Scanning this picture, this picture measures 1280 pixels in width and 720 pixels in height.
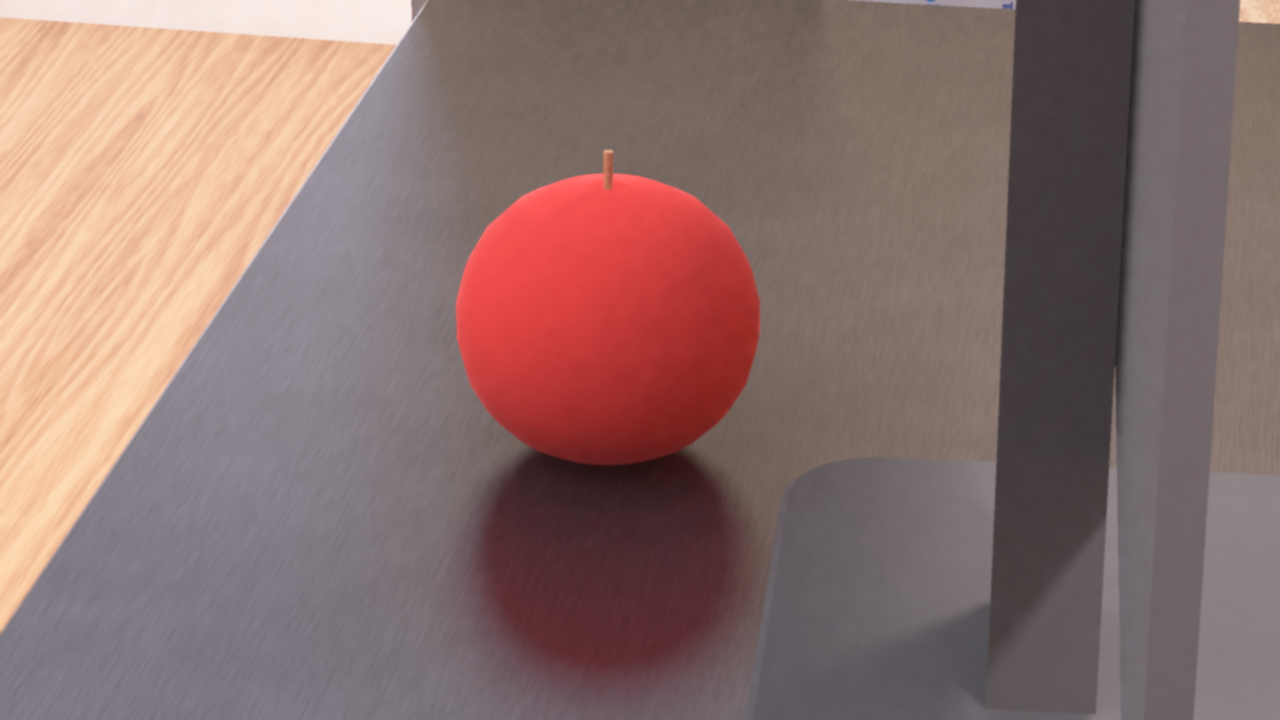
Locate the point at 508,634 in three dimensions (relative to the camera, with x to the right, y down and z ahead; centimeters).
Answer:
(-3.2, 6.6, 98.1)

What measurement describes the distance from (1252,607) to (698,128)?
15.14 inches

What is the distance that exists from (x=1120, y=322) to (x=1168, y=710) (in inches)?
10.35

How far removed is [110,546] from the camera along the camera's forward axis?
1.024m

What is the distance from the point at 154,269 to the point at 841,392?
7.831 ft

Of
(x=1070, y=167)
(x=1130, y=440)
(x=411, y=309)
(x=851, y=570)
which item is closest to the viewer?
(x=1130, y=440)

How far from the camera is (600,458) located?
3.451 ft

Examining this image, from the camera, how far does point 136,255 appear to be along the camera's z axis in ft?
11.428

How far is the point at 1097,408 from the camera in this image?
893 millimetres

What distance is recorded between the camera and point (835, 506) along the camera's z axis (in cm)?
102.4

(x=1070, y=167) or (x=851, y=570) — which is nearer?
(x=1070, y=167)

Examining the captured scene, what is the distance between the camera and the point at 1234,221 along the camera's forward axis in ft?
4.054

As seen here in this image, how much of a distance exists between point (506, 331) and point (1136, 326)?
0.902ft

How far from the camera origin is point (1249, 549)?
1.002m

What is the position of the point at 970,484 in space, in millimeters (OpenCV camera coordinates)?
(85, 32, 1037)

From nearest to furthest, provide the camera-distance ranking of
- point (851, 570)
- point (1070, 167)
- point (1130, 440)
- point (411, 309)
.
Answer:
point (1130, 440)
point (1070, 167)
point (851, 570)
point (411, 309)

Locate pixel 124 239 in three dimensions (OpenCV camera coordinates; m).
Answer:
(-0.447, -0.105, 3.517)

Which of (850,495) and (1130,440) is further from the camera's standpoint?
(850,495)

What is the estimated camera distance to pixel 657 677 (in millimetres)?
960

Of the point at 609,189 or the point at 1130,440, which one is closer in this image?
the point at 1130,440

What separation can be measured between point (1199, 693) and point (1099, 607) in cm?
3.9

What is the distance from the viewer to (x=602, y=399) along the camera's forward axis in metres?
1.033

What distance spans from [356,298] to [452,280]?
3.1 cm
